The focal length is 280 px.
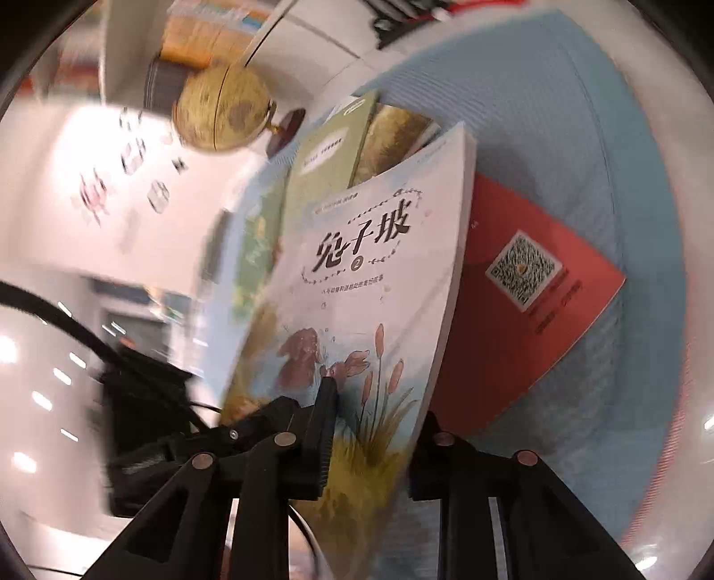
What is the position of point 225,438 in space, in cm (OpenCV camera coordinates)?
(-6.7, 6.3, 11.7)

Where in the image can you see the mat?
(557, 111)

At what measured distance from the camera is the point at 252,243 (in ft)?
1.359

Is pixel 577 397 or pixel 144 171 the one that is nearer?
pixel 577 397

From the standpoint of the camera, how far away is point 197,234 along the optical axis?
152.1cm

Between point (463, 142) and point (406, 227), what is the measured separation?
0.056m

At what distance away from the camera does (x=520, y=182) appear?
0.112m

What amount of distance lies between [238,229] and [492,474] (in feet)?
1.977

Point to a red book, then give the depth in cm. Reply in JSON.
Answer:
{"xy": [527, 290], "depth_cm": 10.7}

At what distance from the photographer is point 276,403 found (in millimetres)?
134

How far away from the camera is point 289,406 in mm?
133

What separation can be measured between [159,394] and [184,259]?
66.75 inches

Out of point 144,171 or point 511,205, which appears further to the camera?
point 144,171

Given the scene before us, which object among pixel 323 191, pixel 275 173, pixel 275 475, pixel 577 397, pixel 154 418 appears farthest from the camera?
pixel 275 173

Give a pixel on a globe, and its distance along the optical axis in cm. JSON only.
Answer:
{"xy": [222, 111], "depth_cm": 32.9}

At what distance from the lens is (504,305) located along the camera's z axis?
11.5 centimetres

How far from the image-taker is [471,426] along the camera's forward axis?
11.8 cm

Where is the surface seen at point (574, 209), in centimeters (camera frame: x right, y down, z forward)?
(10.0, -4.9, 9.1)

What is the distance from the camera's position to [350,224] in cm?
16.8

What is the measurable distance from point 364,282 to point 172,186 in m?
1.901
